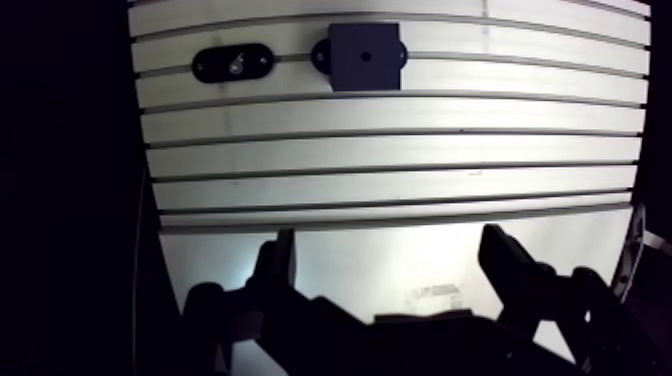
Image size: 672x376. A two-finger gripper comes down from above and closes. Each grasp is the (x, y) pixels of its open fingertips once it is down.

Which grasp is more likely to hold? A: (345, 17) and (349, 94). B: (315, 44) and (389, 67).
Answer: A

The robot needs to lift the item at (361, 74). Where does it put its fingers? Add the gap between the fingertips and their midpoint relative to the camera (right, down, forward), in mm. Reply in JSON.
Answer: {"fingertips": [[364, 94], [368, 17]], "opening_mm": 90, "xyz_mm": [51, -155, 415]}

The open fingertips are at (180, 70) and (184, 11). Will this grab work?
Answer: No

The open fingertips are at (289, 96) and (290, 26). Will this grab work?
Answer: No

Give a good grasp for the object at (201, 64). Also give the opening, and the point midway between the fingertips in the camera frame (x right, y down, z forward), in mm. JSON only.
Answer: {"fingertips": [[227, 29], [234, 96]], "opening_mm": 87, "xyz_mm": [-113, -161, 451]}

